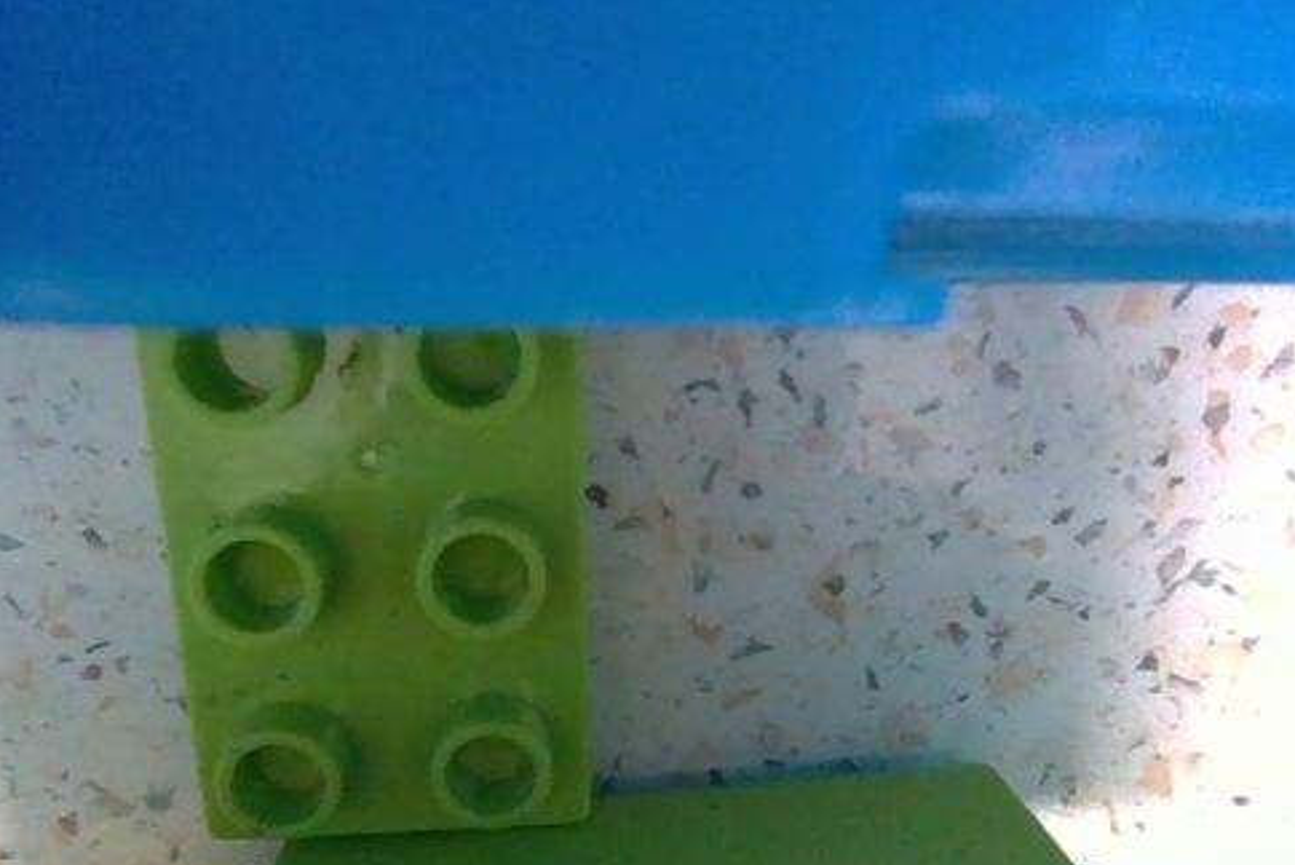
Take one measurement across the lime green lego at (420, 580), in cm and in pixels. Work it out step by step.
Actual size: about 3.1 cm
Endpoints: (175, 586), (584, 577)
Apparent size = sqrt((584 - 175)^2 + (586 - 577)^2) = 409 px
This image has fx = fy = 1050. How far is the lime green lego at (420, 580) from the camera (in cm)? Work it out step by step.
Distance = focal length * actual size / apparent size = 1050 * 3.1 / 409 = 8.0 cm
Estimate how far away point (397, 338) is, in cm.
7.4
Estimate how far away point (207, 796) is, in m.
0.083
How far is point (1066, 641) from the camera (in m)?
0.098
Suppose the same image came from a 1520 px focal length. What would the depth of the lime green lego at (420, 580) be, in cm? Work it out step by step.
Distance = focal length * actual size / apparent size = 1520 * 3.1 / 409 = 11.5 cm
